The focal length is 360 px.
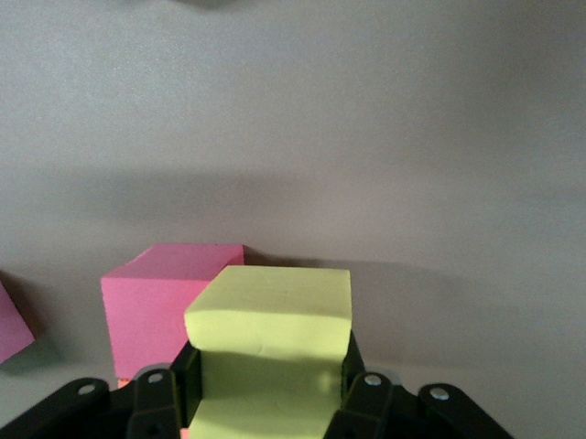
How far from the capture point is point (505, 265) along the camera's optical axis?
0.21 m

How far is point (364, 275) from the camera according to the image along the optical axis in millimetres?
226

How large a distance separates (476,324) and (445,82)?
0.492 feet

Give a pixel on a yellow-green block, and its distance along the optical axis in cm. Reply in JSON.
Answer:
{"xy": [271, 343], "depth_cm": 13.6}

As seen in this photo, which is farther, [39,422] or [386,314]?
[386,314]

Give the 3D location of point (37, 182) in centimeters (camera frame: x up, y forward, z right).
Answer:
(2.7, 23.2, -17.1)

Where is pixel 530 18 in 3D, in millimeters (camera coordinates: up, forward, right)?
(106, 183, 122)

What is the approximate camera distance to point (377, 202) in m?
0.21

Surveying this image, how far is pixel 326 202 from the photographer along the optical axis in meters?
0.22

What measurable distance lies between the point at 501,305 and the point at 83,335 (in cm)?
28.9

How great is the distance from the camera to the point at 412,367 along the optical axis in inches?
9.38

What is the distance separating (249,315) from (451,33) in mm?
178

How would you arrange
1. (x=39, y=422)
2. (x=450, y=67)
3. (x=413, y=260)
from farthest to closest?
(x=413, y=260), (x=450, y=67), (x=39, y=422)

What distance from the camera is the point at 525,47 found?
7.33 inches

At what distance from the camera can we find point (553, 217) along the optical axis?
0.675 ft

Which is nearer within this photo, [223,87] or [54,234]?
[223,87]

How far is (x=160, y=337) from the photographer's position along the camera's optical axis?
0.18 meters
